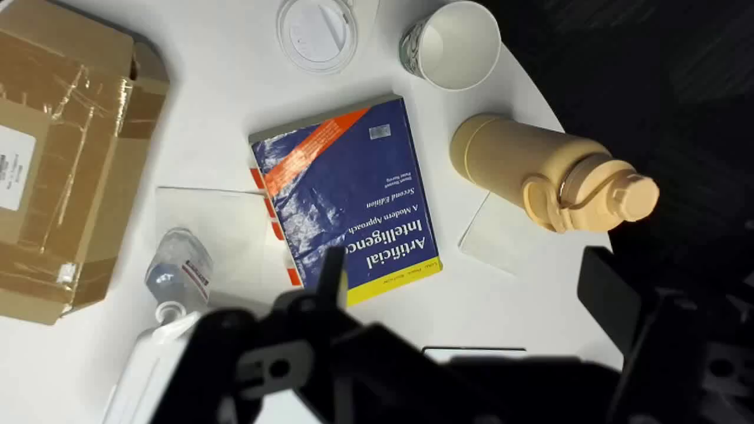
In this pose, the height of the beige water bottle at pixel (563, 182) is 26 cm.
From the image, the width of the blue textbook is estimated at 18 cm.
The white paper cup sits 50 cm from the camera.
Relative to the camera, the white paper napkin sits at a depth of 54 cm.
